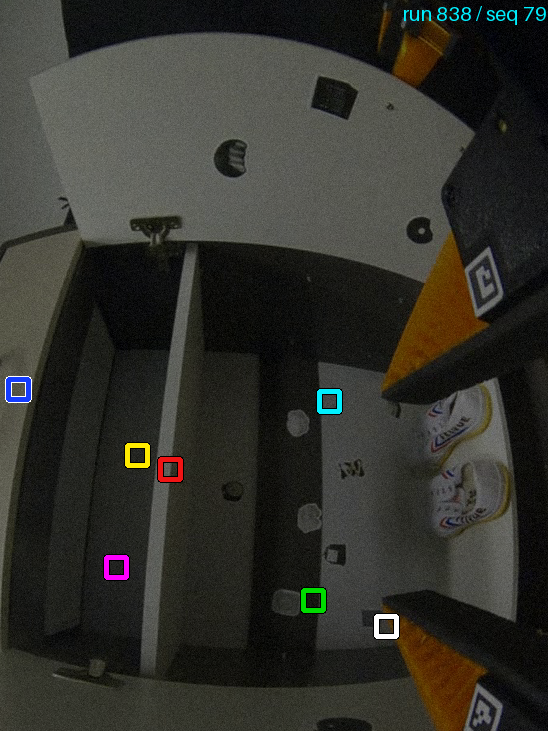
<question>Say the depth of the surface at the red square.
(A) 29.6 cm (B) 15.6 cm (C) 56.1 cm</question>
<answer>(B)</answer>
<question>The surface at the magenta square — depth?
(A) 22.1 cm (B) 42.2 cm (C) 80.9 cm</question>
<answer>(A)</answer>
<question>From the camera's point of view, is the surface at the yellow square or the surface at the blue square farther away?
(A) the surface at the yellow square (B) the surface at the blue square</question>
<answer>(A)</answer>
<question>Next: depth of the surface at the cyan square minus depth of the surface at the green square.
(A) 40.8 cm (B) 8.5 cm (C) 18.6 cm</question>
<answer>(B)</answer>
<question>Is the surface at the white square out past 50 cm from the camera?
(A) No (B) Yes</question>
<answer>(A)</answer>
